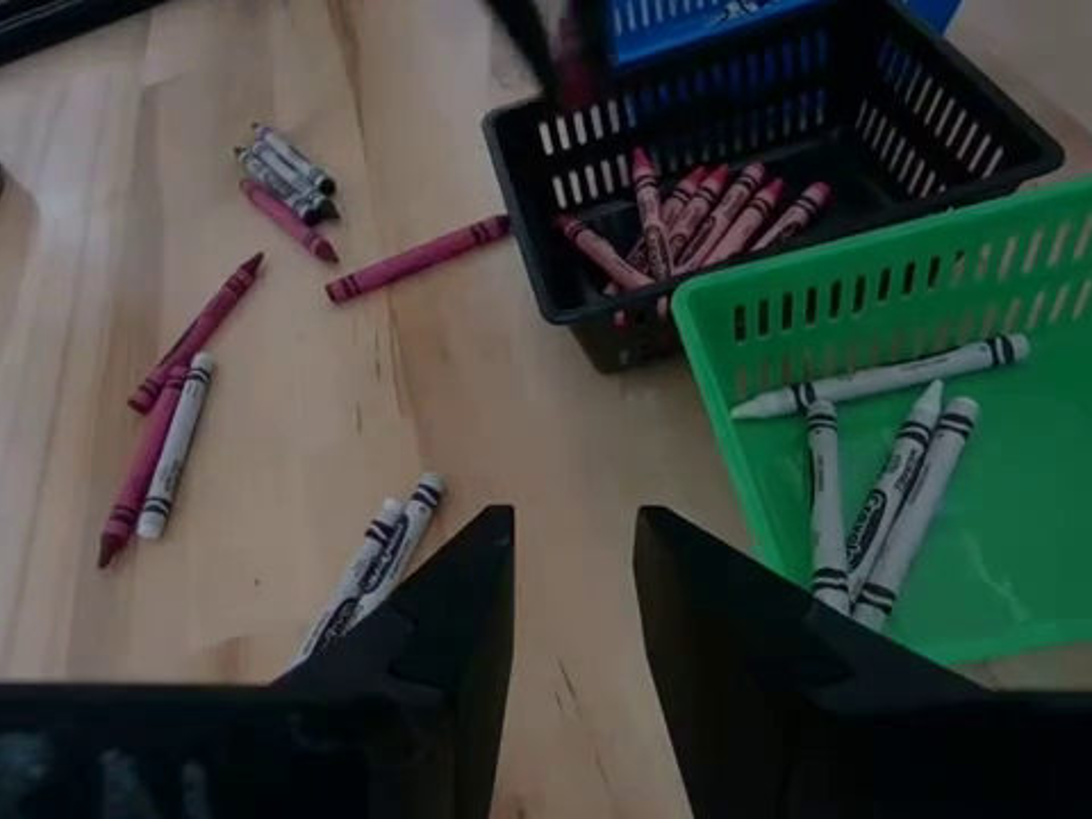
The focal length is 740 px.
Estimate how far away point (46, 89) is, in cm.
51.5
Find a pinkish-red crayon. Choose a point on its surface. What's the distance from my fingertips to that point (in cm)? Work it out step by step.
Where the fingertips would meet: at (582, 544), depth ≈ 11.0 cm
Pinkish-red crayon: at (158, 424), depth ≈ 30.1 cm
Forward = object depth − fingertip depth = 30.1 − 11.0 = 19.1 cm
Right of the fingertips ≈ -15.6 cm
Down from the fingertips ≈ -1.6 cm
Distance = √(forward² + right² + down²) = √(19.1² + (-15.6)² + (-1.6)²) = 24.7 cm
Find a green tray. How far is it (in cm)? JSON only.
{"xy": [1084, 535], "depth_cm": 20.0}
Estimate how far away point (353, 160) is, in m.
0.38
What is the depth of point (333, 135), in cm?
39.6
